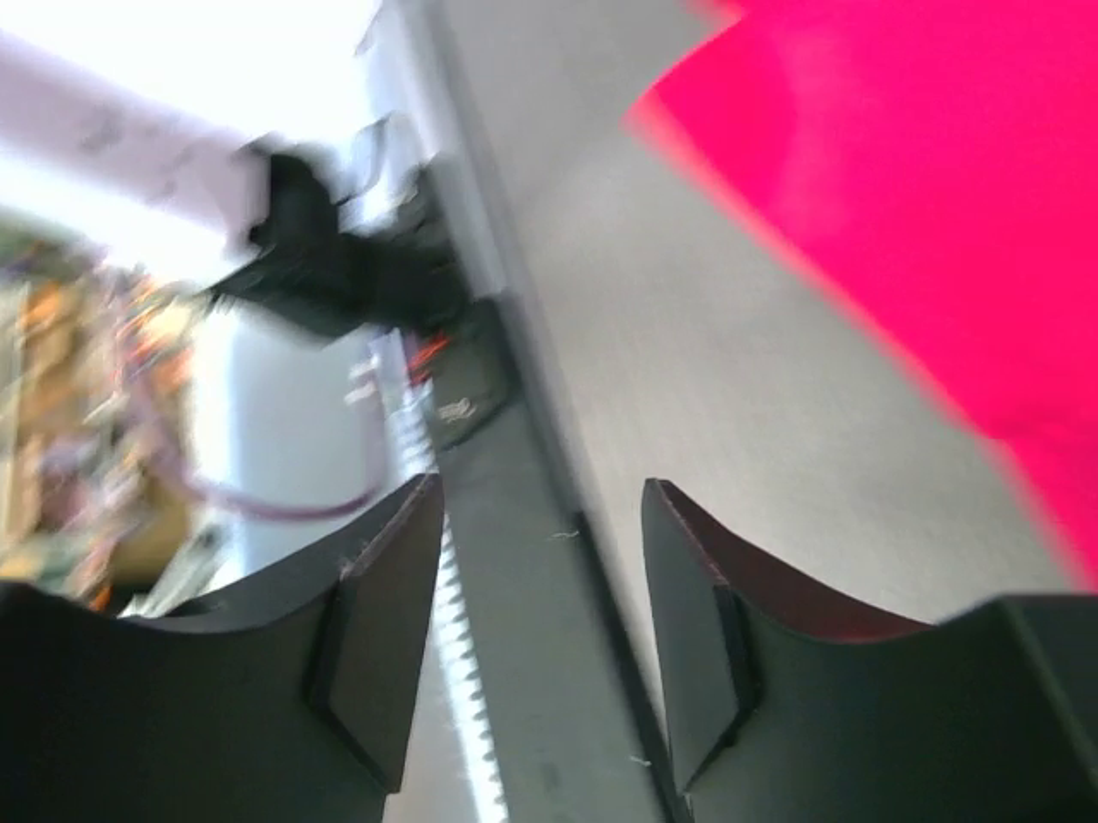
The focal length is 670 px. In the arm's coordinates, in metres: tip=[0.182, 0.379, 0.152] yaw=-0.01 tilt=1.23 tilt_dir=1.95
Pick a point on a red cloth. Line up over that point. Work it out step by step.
Red cloth: pixel (904, 146)
Where the gripper would land: (818, 508)
Offset right in the picture ≈ 0.044 m
Offset up in the picture ≈ 0.120 m
Picture right, in the arm's axes = (cos(yaw), sin(yaw)) = (cos(-0.01), sin(-0.01)) = (1.000, -0.010)
Picture up, in the arm's axes = (-sin(yaw), cos(yaw)) = (0.010, 1.000)
Move = offset right × picture right + offset up × picture up = 0.044 × (1.000, -0.010) + 0.120 × (0.010, 1.000) = (0.045, 0.120) m
New position = tip + move = (0.182, 0.379) + (0.045, 0.120) = (0.227, 0.499) m
Length of the move = √(0.045² + 0.120²) = 0.128 m
Lined up before the move (within 0.02 m)? 0.128 ≥ 0.02, so no
